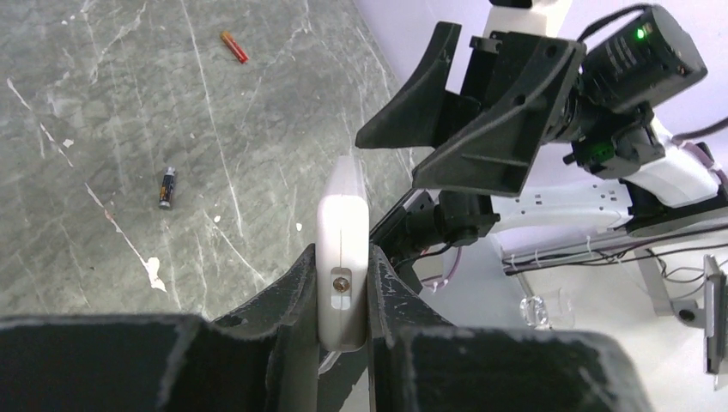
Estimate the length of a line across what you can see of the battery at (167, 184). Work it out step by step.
Physical span ≈ 4.4 cm
Opposite edges: (164, 209), (170, 166)
Span in pixels = √((170 − 164)² + (209 − 166)²) = 43 px
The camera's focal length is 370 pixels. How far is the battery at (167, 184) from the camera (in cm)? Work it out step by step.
Depth = focal length × physical span ÷ span in pixels = 370 × 4.4 ÷ 43 = 37.9 cm
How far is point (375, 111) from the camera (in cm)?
67.2
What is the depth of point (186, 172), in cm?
38.3
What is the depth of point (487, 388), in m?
0.031
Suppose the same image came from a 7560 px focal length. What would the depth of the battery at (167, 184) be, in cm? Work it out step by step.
Depth = focal length × physical span ÷ span in pixels = 7560 × 4.4 ÷ 43 = 773.6 cm
